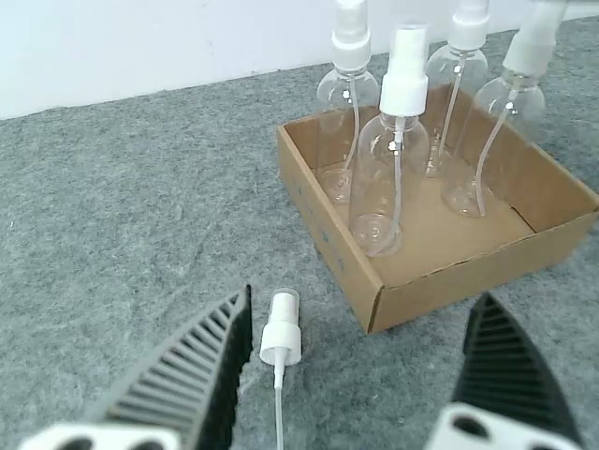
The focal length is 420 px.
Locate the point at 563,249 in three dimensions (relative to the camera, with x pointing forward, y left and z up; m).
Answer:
(0.235, -0.147, -0.011)

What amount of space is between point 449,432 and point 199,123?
32.2 cm

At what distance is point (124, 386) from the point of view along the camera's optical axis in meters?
0.085

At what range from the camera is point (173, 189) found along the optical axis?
11.91 inches

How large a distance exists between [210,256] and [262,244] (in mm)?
34

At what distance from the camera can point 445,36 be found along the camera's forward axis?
0.436m

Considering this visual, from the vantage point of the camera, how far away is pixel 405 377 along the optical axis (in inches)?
8.49

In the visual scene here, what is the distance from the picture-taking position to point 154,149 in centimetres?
33.0

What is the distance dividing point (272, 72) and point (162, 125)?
0.115m

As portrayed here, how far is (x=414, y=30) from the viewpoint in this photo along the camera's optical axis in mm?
183

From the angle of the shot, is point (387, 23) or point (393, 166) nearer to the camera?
point (393, 166)

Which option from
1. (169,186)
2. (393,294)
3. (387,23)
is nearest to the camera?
(393,294)

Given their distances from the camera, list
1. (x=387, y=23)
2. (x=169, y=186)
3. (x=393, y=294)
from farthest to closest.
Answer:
1. (x=387, y=23)
2. (x=169, y=186)
3. (x=393, y=294)

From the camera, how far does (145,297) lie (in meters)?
0.250

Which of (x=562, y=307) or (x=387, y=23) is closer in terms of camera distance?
(x=562, y=307)

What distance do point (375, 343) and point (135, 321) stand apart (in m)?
0.136

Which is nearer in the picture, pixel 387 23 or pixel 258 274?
pixel 258 274

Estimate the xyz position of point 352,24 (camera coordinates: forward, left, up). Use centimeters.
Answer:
(21.1, -2.7, 10.2)

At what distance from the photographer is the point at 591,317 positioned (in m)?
0.229

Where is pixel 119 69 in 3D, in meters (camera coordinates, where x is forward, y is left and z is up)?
(0.388, 0.164, 0.146)

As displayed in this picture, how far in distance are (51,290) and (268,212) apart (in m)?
0.140

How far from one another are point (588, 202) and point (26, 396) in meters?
0.311

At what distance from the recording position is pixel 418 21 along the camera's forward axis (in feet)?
1.370
